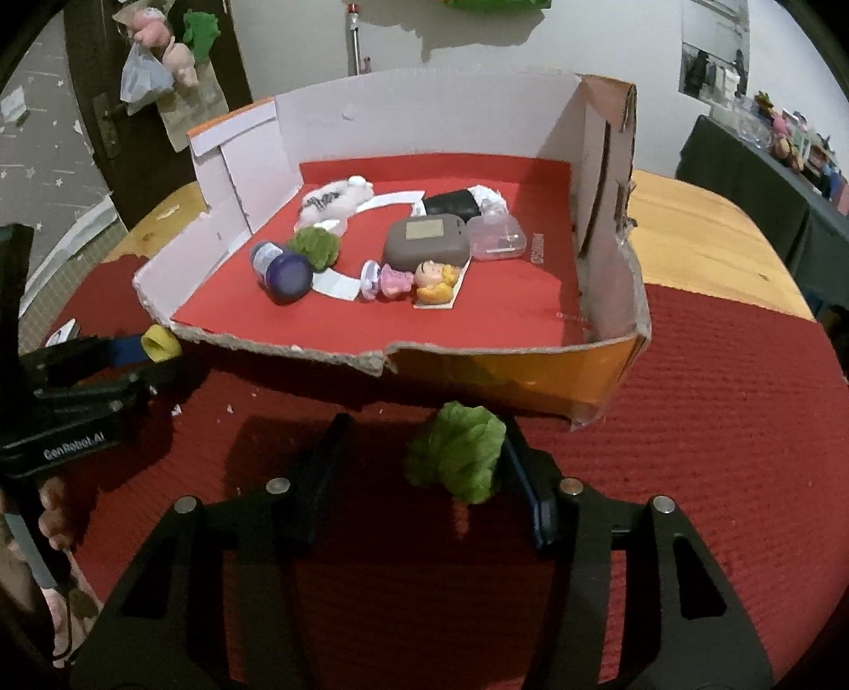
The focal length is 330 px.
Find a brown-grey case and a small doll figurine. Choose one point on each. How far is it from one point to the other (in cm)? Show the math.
Brown-grey case: pixel (425, 238), depth ≈ 17.7 cm
Small doll figurine: pixel (434, 278), depth ≈ 15.4 cm
Difference across the image ≈ 2.8 cm
Depth difference = 17.7 - 15.4 = 2.3 cm
Straight-line distance = √(difference across the image² + depth difference²) = √(2.8² + 2.3²) = 3.6 cm
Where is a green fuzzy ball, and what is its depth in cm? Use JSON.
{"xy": [319, 245], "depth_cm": 18.5}
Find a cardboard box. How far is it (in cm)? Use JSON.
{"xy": [544, 331], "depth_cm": 13.8}
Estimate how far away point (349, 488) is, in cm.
11.5
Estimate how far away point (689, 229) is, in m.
0.211
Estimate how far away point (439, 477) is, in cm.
9.7
